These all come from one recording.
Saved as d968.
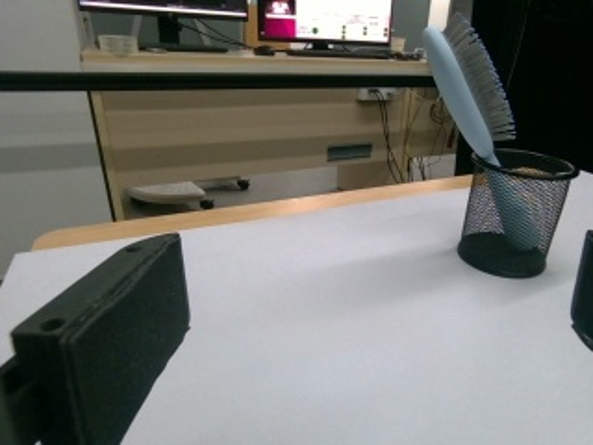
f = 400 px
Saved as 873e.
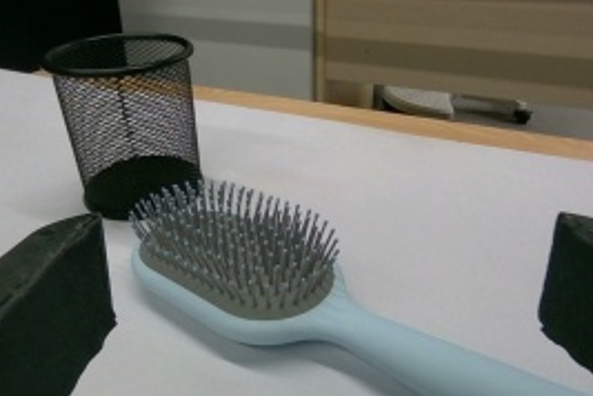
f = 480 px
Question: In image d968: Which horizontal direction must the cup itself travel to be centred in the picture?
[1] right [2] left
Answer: 2

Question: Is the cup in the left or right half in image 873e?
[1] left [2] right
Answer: 1

